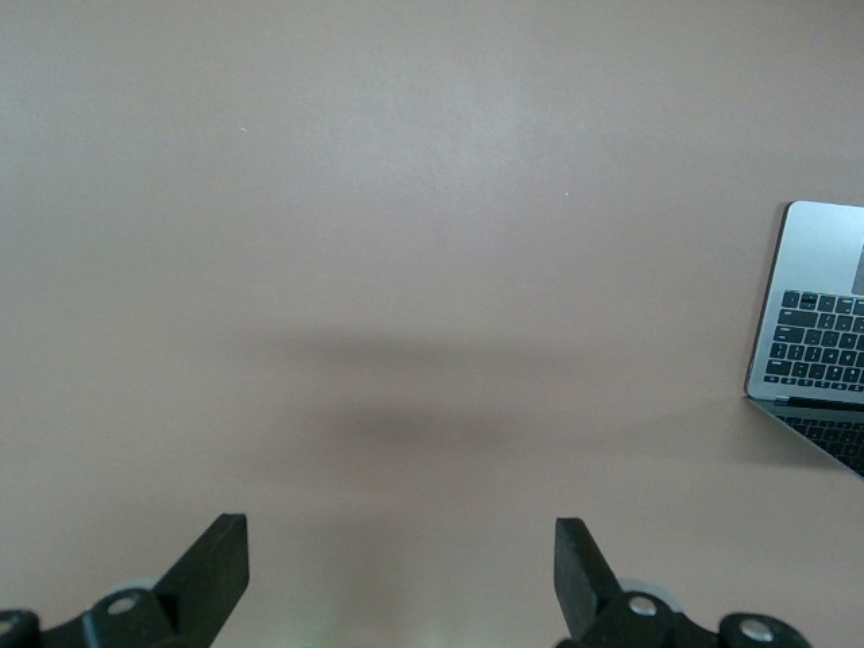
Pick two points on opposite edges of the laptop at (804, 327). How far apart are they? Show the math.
Real size: about 23.6 cm
Edge pixels: (804, 201), (804, 436)
Size in pixels = 436 - 201 = 235 px
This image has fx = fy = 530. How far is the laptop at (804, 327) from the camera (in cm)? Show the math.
Distance = focal length * real size / size in pixels = 530 * 23.6 / 235 = 53.2 cm
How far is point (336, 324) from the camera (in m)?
0.554
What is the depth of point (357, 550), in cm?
60.6
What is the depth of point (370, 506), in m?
0.595
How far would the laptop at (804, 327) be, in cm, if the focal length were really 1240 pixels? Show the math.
Distance = focal length * real size / size in pixels = 1240 * 23.6 / 235 = 124.5 cm
